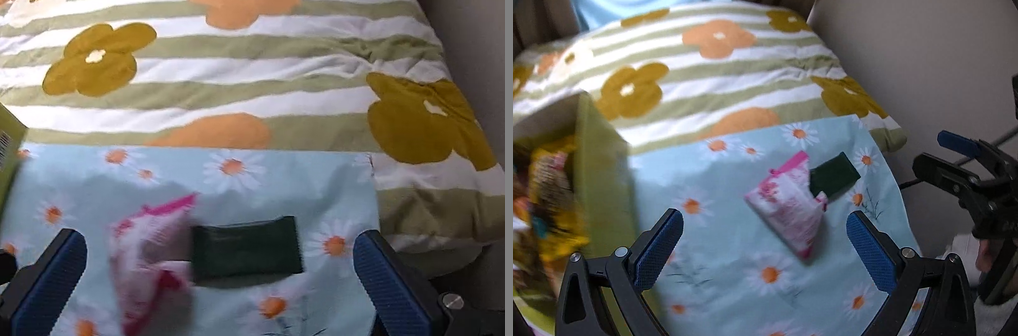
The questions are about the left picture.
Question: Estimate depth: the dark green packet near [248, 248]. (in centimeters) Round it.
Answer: 26 centimeters

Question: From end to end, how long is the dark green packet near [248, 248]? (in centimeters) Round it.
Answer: 9 centimeters

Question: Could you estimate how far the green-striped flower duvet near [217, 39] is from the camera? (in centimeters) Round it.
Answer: 68 centimeters

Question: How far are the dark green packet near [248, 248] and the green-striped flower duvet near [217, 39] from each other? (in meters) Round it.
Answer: 0.53 meters

